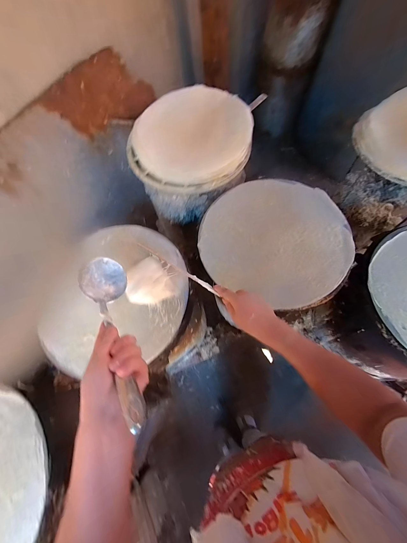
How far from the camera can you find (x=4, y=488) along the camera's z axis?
397mm

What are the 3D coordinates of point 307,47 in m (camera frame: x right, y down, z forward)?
(0.687, -1.475, 1.458)

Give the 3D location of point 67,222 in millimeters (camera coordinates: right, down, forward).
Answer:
(-497, -178, 808)

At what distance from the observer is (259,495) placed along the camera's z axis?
0.851ft

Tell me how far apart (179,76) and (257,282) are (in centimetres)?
115.0

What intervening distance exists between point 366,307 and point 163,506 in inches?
48.99

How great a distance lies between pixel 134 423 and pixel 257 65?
226.2 centimetres

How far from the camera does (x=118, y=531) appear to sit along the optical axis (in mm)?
216

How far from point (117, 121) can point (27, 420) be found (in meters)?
0.94

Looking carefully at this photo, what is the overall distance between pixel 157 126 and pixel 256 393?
1.22 m

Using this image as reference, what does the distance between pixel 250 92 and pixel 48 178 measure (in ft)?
5.95

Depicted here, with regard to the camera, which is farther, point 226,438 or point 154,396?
point 226,438

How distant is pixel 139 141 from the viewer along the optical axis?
0.68 m

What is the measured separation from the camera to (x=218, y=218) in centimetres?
59.5

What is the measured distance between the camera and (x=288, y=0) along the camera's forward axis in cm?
128.7

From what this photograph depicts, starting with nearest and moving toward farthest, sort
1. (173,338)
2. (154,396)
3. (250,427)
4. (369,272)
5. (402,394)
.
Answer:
(173,338), (369,272), (402,394), (154,396), (250,427)

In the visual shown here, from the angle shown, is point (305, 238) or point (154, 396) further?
point (154, 396)

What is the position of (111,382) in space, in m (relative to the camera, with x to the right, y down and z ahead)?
(-0.106, 0.127, 0.253)

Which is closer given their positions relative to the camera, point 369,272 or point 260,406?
point 369,272

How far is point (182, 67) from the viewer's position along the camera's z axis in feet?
3.56

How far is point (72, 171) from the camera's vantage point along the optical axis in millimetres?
778

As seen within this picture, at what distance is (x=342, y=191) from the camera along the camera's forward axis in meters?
0.89

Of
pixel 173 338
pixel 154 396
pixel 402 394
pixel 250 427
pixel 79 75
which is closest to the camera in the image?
pixel 173 338
